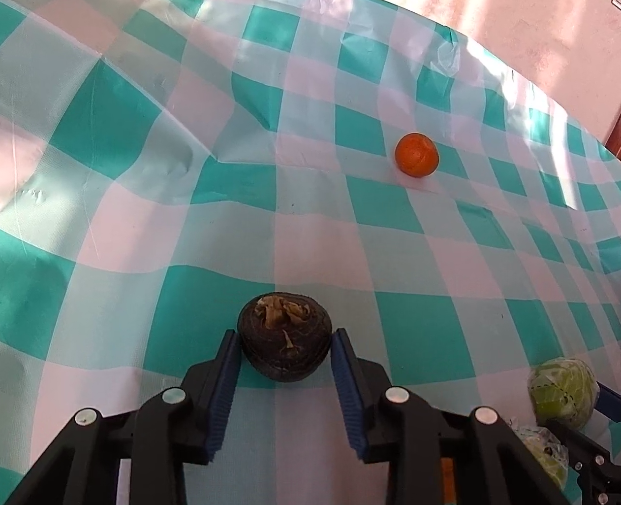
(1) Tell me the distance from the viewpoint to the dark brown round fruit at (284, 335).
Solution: The dark brown round fruit at (284, 335) lies at roughly 0.111 m from the camera.
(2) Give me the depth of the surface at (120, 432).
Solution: Along the camera's viewing axis, the surface at (120, 432) is 0.058 m out.
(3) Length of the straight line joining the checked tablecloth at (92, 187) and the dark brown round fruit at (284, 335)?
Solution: The dark brown round fruit at (284, 335) lies at a distance from the checked tablecloth at (92, 187) of about 0.132 m.
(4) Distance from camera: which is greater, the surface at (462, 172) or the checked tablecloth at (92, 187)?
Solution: Of the surface at (462, 172) and the checked tablecloth at (92, 187), the one with the larger depth is the surface at (462, 172).
